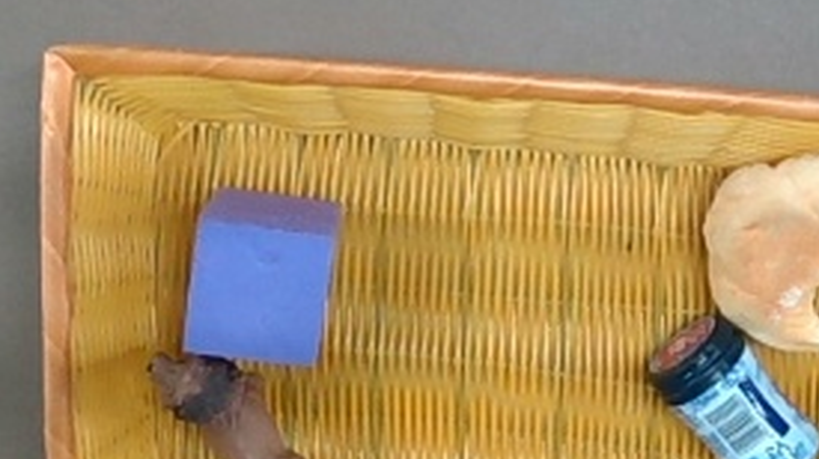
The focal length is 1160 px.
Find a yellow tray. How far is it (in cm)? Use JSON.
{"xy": [516, 260], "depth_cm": 56.8}
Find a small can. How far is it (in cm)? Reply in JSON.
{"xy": [704, 371], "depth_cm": 53.5}
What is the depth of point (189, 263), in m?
0.556
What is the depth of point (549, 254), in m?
0.569
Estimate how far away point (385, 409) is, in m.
0.577
